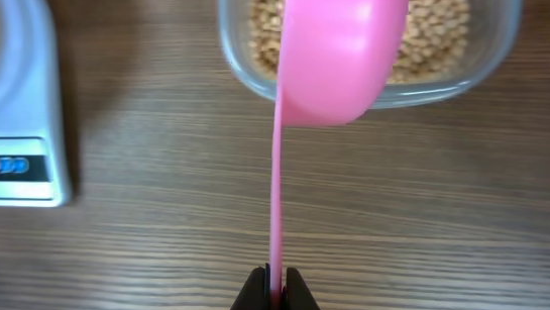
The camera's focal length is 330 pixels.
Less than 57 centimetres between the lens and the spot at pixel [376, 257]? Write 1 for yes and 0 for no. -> 1
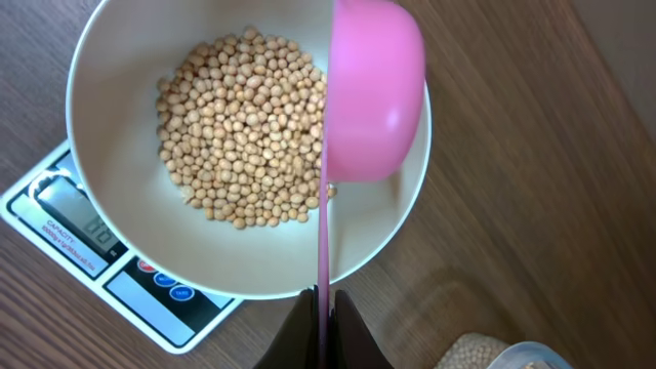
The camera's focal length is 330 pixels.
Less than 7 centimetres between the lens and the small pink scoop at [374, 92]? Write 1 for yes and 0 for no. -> 0
